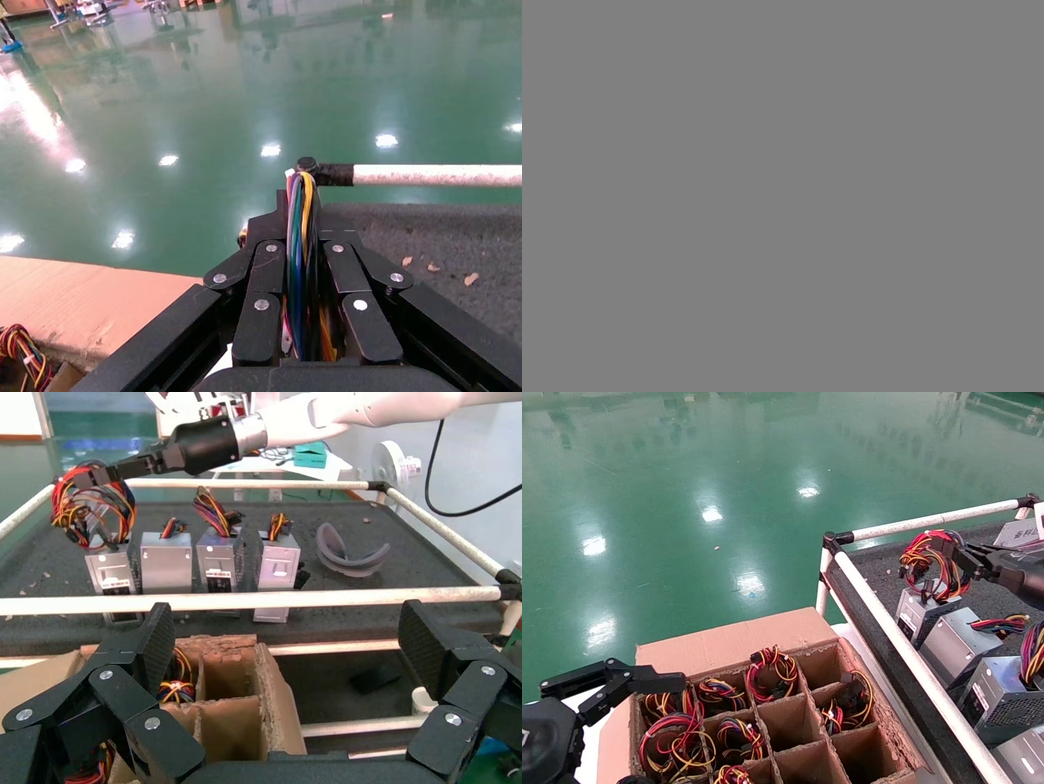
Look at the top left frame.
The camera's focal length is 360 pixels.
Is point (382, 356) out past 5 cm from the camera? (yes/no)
yes
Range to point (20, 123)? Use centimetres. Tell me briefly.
The z-distance from the camera to point (20, 123) is 319.2 cm.
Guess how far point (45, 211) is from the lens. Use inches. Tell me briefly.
Point (45, 211) sits 84.2 in from the camera.
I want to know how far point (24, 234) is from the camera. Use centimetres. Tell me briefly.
Point (24, 234) appears at a camera distance of 199.5 cm.
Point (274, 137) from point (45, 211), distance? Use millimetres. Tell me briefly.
Point (45, 211) lies at a distance from point (274, 137) of about 1489 mm.
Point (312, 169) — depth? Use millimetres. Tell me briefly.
The camera is separated from point (312, 169) by 446 mm.
